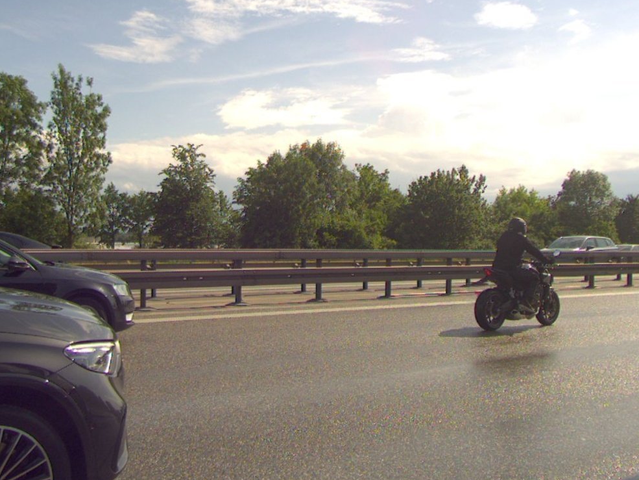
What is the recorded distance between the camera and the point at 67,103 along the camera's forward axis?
114 feet

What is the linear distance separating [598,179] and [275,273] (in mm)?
64538

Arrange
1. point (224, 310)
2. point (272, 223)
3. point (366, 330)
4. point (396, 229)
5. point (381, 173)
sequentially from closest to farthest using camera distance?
point (366, 330)
point (224, 310)
point (272, 223)
point (396, 229)
point (381, 173)

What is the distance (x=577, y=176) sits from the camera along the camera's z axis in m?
69.5

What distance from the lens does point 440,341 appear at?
28.2 feet

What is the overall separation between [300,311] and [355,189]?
2012 inches

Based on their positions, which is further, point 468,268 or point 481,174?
point 481,174

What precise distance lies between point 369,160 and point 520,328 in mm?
57581

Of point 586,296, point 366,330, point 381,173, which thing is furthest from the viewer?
point 381,173

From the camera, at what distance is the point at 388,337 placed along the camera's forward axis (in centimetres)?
877

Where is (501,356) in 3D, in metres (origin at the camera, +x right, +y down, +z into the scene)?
(2.65, 1.66, 10.05)

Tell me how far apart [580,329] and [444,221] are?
4230cm

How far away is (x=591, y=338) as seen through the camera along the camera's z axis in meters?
9.49

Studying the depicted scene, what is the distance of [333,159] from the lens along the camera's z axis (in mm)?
51224

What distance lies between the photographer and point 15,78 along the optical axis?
1369 inches

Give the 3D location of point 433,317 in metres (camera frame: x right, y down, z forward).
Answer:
(1.81, 1.20, 10.81)

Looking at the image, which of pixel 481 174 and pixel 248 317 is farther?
pixel 481 174

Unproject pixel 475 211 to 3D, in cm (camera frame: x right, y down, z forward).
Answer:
(1408, -253, 6151)

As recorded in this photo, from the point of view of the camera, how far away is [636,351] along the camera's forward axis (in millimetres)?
8712

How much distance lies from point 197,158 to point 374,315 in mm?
42730

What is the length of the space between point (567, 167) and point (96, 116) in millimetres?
52825

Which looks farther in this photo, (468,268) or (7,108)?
(7,108)

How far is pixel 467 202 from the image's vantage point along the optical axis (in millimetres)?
52021
